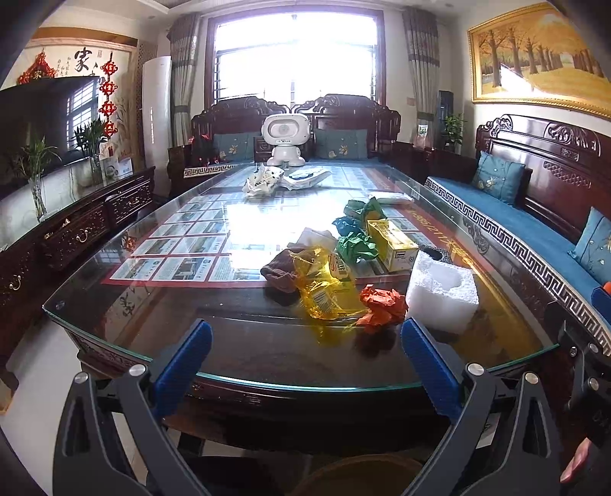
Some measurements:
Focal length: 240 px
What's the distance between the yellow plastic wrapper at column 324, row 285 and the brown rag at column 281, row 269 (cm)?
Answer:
Best guess: 8.6 cm.
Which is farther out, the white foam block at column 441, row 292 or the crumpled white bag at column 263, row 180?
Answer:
The crumpled white bag is more distant.
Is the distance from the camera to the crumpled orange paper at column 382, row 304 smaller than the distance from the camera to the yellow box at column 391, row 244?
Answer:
yes
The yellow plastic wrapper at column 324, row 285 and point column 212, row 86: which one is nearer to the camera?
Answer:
The yellow plastic wrapper at column 324, row 285 sits closer.
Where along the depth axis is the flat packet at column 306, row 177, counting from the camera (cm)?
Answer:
Roughly 77.2 cm from the viewpoint.
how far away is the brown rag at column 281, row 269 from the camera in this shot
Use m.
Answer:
About 0.324 m.
